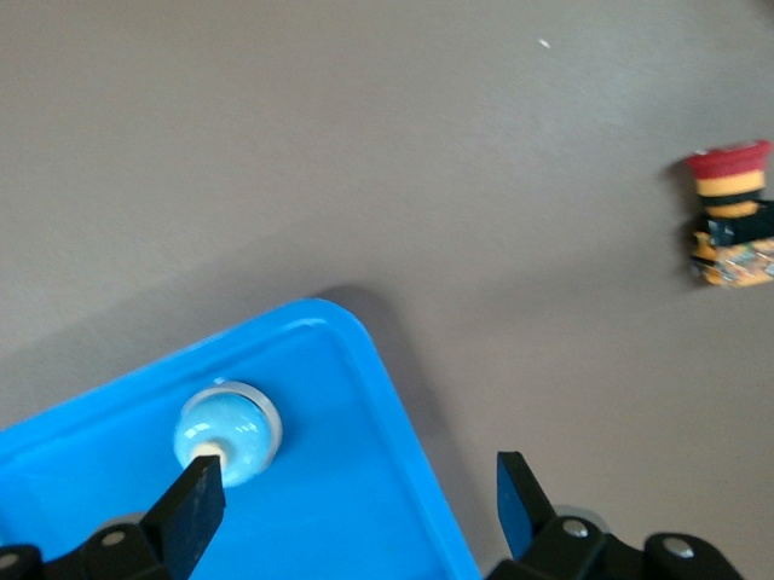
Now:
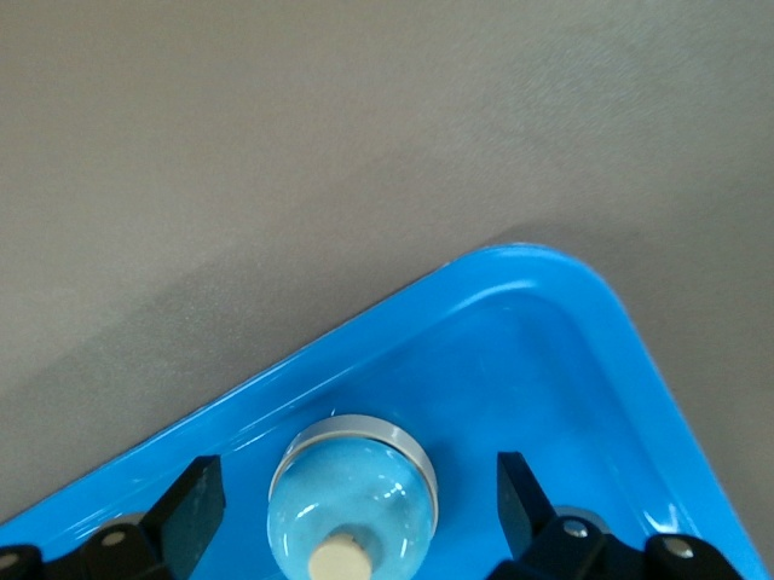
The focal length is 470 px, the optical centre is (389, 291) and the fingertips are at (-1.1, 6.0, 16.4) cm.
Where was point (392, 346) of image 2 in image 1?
[252, 344]
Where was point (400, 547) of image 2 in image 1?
[248, 458]
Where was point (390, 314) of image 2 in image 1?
[252, 327]
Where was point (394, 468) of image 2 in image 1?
[251, 413]
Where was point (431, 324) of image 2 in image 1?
[273, 335]
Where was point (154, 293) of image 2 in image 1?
[126, 296]
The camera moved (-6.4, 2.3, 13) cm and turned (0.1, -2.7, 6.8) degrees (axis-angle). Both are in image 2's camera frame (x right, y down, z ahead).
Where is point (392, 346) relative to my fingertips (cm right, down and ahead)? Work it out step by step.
Match in image 1: (252, 344)
Lens distortion: small
With the camera's turn undone = (252, 344) rotated by (-0.1, 2.7, -6.8) degrees = (283, 359)
Parallax in x = 283 - 392 = -109 px
Pixels from centre = 283 - 389 = -106 px
Depth = (focal length × move right - pixels from centre × move ahead) / parallax = (470 × (-6.4) - (-106) × 13) / (-109) = (-3008 - (-1378)) / (-109) = -1630 / (-109) = 15.0 cm
Right of the camera = (x - centre x) × depth / focal length = (392 - 389) × 15.0 / 470 = 0.1 cm
Down from the camera = (y - centre y) × depth / focal length = (346 - 291) × 15.0 / 470 = 1.8 cm
From the fingertips = (right, down, depth) - fingertips = (0.1, 1.8, 15.0) - (-1.1, 6.0, 16.4) = (1.2, -4.2, -1.4) cm
Between the fingers? no
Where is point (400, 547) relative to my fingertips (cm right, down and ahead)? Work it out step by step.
Match in image 1: (248, 458)
Lens distortion: small
With the camera's turn undone = (248, 458) rotated by (-0.1, 2.7, -6.8) degrees = (292, 471)
Parallax in x = 292 - 400 = -108 px
Pixels from centre = 292 - 389 = -97 px
Depth = (focal length × move right - pixels from centre × move ahead) / parallax = (470 × (-6.4) - (-97) × 13) / (-108) = (-3008 - (-1261)) / (-108) = -1747 / (-108) = 16.2 cm
Right of the camera = (x - centre x) × depth / focal length = (400 - 389) × 16.2 / 470 = 0.4 cm
Down from the camera = (y - centre y) × depth / focal length = (547 - 291) × 16.2 / 470 = 8.8 cm
From the fingertips = (right, down, depth) - fingertips = (0.4, 8.8, 16.2) - (-1.1, 6.0, 16.4) = (1.5, 2.8, -0.2) cm
Between the fingers? no
